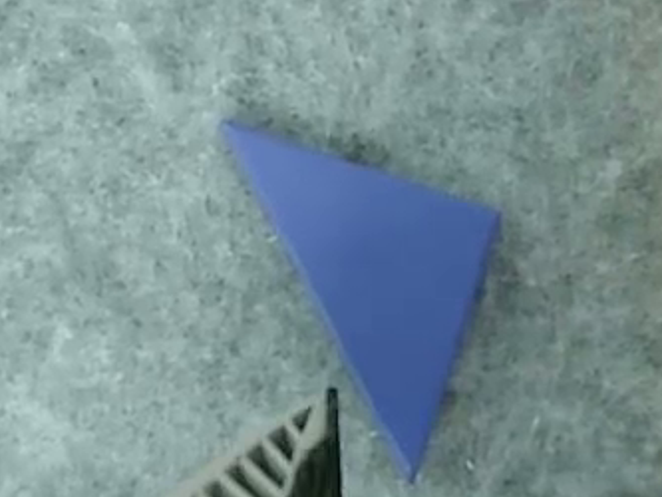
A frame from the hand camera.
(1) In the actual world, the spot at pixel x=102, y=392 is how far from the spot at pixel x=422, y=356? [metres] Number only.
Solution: 0.054
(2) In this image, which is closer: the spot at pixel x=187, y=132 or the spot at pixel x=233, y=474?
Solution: spot at pixel x=233, y=474
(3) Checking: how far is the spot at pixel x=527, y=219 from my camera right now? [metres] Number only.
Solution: 0.158
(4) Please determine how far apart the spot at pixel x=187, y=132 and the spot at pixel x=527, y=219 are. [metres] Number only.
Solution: 0.061
